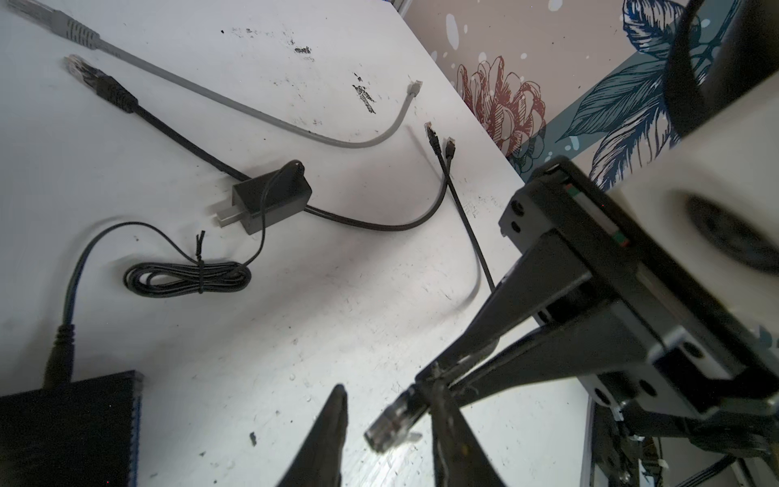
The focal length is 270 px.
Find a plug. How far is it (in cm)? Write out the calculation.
Pixel: (288, 197)
Endpoints: (217, 219), (307, 183)
Span in pixels = √((307 − 217)² + (219 − 183)²) = 97 px
Physical span ≈ 6.8 cm
Distance from the camera = focal length × physical span ÷ span in pixels = 270 × 6.8 ÷ 97 = 18.9 cm
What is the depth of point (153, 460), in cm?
13.6
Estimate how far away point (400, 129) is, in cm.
39.6
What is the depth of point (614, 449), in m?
0.33
